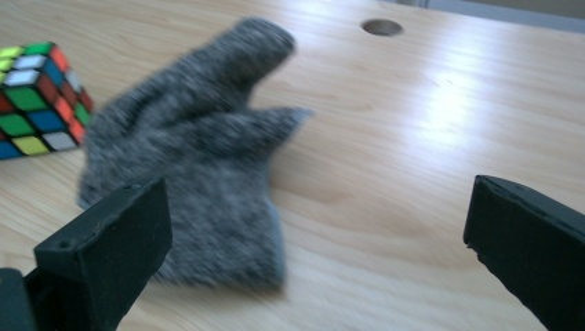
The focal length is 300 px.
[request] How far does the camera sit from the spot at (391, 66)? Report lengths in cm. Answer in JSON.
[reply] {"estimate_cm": 30.4}
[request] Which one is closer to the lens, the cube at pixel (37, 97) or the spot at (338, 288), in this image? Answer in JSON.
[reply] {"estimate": "spot at (338, 288)"}
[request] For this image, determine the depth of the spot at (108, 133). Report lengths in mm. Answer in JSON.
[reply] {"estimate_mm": 180}
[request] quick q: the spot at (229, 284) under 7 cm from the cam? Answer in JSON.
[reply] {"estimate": false}
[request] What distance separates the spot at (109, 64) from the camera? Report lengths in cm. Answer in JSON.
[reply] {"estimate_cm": 31.1}
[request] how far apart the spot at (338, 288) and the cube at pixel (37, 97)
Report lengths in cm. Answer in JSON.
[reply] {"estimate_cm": 22.0}
